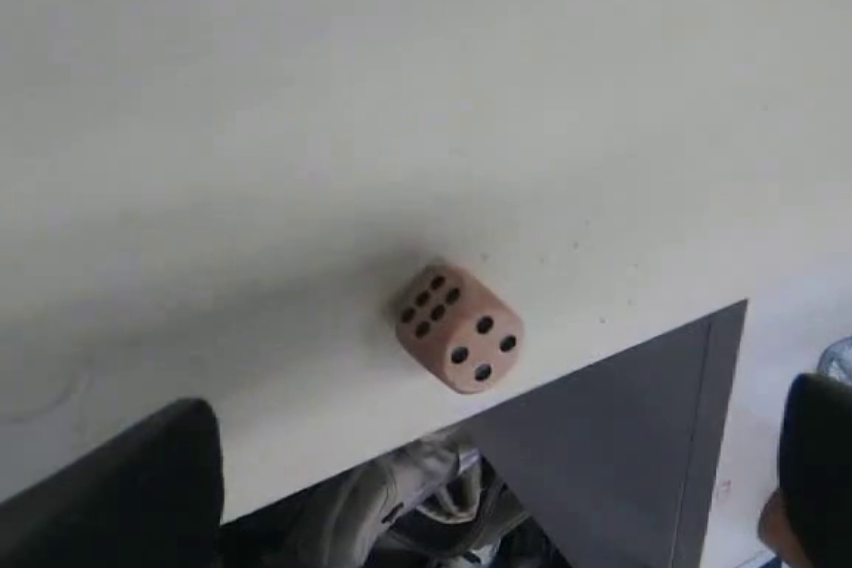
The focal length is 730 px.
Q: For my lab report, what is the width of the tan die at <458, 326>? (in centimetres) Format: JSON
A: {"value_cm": 3}
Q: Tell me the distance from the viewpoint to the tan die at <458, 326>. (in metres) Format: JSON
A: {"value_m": 0.20}
